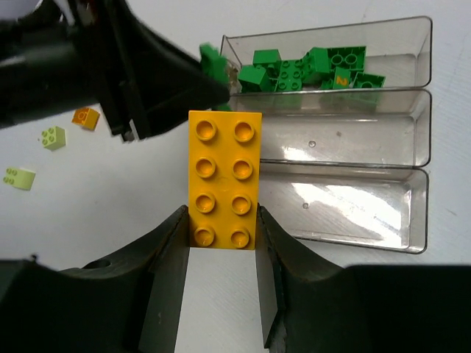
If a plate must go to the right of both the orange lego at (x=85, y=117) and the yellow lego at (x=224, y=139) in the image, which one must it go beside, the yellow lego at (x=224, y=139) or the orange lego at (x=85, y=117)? The yellow lego.
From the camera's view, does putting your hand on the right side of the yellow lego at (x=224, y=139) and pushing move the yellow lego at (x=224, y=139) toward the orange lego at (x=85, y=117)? Yes.
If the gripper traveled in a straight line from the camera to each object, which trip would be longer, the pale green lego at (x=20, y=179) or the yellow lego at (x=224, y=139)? The pale green lego.
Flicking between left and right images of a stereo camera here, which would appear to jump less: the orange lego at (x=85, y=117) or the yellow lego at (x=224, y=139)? The orange lego.
